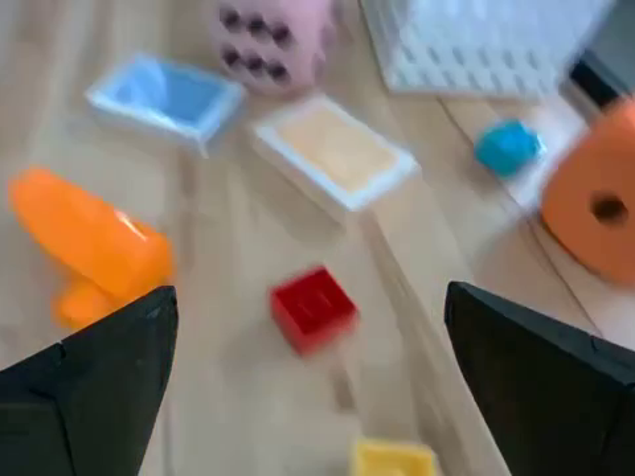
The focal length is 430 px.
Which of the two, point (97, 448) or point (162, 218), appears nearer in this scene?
point (97, 448)

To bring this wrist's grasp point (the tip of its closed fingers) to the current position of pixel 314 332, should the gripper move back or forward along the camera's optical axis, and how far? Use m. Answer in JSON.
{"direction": "forward", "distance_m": 0.090}

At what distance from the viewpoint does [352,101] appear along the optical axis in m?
0.35

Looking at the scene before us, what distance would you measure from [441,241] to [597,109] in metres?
0.22

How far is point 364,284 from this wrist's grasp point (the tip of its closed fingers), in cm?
14.0

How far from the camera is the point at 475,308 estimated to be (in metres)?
0.10

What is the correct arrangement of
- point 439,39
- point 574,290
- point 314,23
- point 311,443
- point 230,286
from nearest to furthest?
point 311,443, point 230,286, point 574,290, point 314,23, point 439,39

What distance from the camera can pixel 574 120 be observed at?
1.209 ft

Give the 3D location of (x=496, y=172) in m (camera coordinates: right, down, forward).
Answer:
(0.126, -0.046, 0.316)

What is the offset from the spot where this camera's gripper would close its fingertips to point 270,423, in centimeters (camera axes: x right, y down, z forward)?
(-2.3, 6.7, 8.5)

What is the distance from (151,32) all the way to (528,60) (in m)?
0.32

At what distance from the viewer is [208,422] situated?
0.19m

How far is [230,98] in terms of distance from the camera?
0.30 meters

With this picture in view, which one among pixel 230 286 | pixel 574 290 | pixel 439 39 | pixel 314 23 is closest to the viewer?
pixel 230 286

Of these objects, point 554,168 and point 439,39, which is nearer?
point 554,168

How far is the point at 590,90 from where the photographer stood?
0.39 m

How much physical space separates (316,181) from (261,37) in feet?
0.39

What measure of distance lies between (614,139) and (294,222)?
0.18 metres

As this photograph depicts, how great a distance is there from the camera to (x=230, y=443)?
188mm

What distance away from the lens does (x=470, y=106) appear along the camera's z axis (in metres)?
0.36

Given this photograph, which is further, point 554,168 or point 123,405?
point 554,168

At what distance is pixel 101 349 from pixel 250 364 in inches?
5.80

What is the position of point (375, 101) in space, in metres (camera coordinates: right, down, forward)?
(0.045, -0.110, 0.350)

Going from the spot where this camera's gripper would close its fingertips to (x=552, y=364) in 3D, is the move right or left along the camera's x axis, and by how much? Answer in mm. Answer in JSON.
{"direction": "right", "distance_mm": 38}

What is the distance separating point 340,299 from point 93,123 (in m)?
0.22

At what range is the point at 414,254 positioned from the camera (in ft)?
0.87

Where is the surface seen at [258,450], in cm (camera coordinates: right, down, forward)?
(-2.6, 9.3, 18.8)
